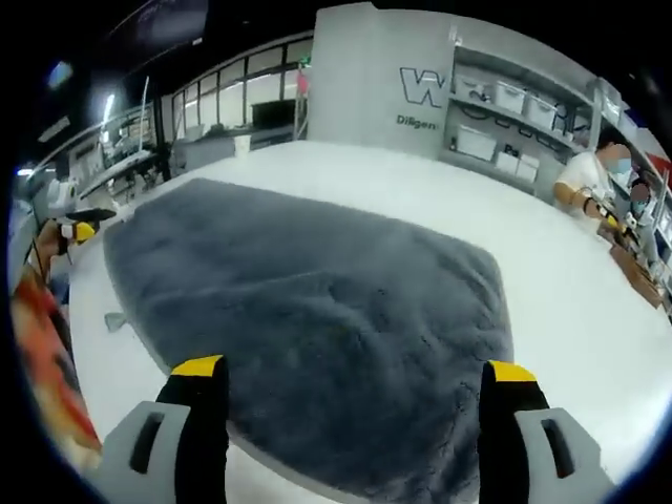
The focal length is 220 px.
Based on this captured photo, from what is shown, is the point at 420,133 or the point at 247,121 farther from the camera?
the point at 247,121

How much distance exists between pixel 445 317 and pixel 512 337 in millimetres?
82

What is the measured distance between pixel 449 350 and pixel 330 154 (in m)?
0.777

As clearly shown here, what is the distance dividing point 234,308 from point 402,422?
161 mm

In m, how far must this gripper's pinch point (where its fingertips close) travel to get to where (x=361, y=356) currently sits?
0.027

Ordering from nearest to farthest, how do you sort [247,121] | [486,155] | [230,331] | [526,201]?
[230,331] < [526,201] < [486,155] < [247,121]

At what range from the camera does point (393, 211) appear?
0.366 metres

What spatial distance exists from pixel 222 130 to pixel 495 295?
3085 millimetres

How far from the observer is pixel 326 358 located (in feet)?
0.485

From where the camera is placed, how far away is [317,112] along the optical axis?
7.880 ft

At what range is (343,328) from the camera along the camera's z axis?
16.9 centimetres

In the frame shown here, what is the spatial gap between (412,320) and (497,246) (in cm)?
24.3

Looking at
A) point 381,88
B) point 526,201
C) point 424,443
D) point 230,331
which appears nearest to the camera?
point 424,443

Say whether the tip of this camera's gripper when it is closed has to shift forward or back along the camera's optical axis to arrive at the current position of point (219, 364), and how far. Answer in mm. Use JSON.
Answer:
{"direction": "back", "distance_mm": 38}

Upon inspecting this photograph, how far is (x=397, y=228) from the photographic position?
0.308 m

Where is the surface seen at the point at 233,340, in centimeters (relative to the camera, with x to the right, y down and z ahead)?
(-8.9, 6.3, 15.0)

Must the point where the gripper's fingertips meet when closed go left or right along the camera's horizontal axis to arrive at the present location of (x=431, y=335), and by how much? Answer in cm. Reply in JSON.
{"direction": "right", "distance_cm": 5.7}

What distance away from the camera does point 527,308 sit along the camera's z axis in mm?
198

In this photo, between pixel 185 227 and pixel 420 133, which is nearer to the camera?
pixel 185 227

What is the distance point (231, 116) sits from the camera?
3513 mm

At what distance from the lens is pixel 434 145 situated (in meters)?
2.188

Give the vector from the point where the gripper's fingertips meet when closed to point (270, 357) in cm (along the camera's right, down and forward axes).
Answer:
(-6.7, 1.5, 1.6)

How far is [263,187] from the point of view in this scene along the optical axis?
1.436 feet

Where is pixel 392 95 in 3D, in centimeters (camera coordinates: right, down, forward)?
(52.4, -194.7, 203.8)

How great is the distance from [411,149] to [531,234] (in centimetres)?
236.1

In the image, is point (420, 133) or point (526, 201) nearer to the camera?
point (526, 201)

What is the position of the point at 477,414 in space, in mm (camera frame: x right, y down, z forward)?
(90, 107, 107)
